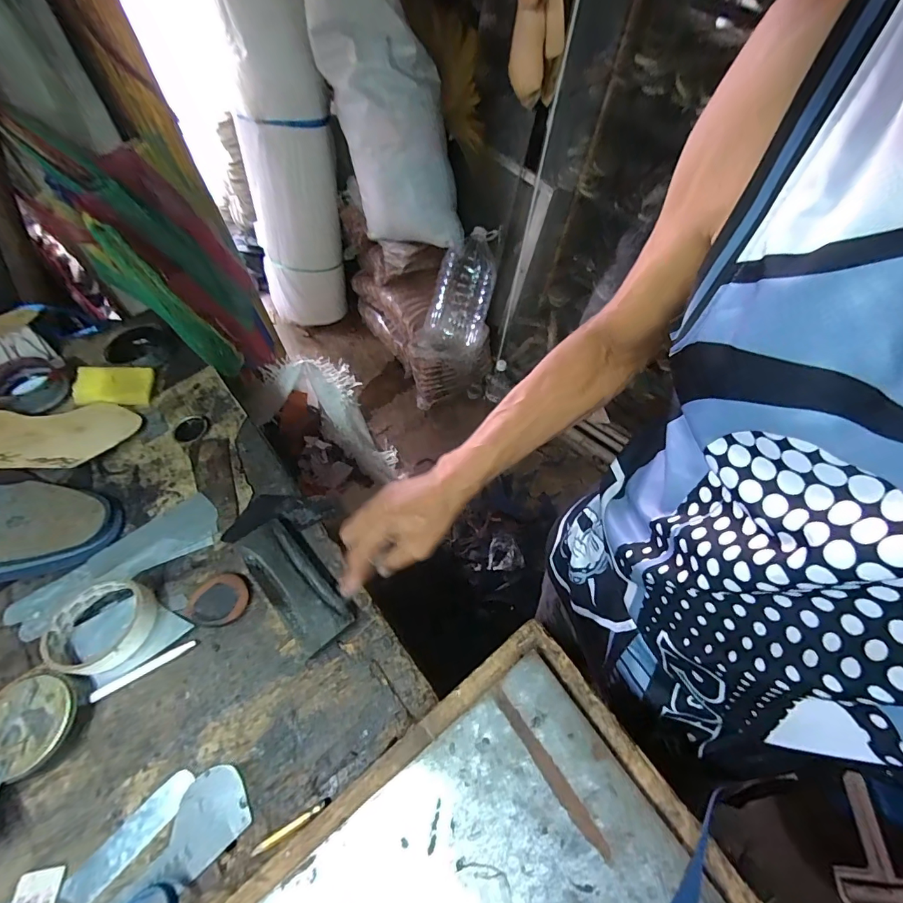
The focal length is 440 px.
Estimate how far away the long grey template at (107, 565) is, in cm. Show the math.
Endpoints: (6, 626), (217, 509)
Physical size ≈ 26.8 cm
Size in pixels = √((217 - 6)² + (626 - 509)²) = 241 px
Distance from the camera = focal length × physical size / size in pixels = 440 × 26.8 / 241 = 48.9 cm
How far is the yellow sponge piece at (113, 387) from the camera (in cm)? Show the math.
Endpoints: (72, 384), (154, 387)
Physical size ≈ 11.3 cm
Size in pixels = √((154 - 72)² + (387 - 384)²) = 82 px
Distance from the camera = focal length × physical size / size in pixels = 440 × 11.3 / 82 = 60.6 cm
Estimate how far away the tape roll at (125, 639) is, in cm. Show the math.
Endpoints: (51, 670), (148, 587)
Physical size ≈ 12.4 cm
Size in pixels = √((148 - 51)² + (670 - 587)²) = 128 px
Distance from the camera = focal length × physical size / size in pixels = 440 × 12.4 / 128 = 42.6 cm
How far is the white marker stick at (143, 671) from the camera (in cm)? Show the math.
Endpoints: (88, 699), (197, 640)
Physical size ≈ 11.6 cm
Size in pixels = √((197 - 88)² + (699 - 640)²) = 124 px
Distance from the camera = focal length × physical size / size in pixels = 440 × 11.6 / 124 = 41.2 cm
